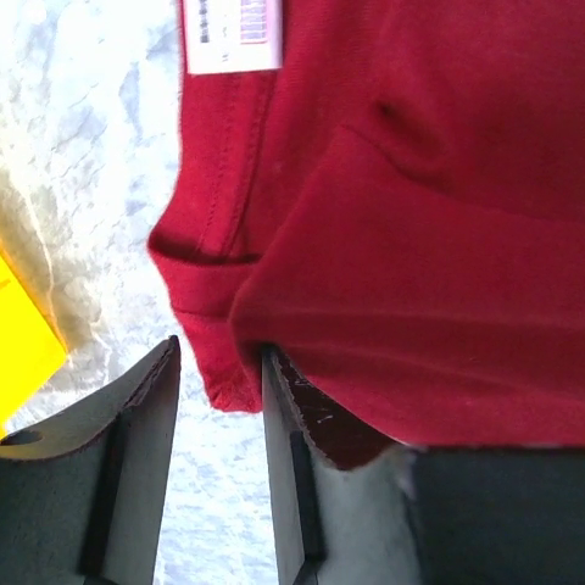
From the camera's view, to reach the little white label at [234, 35], which way must the red cloth at [400, 210] travel horizontally? Left
Which direction on screen, down or up, brings the little white label at [234, 35] to the red cloth at [400, 210]? Down
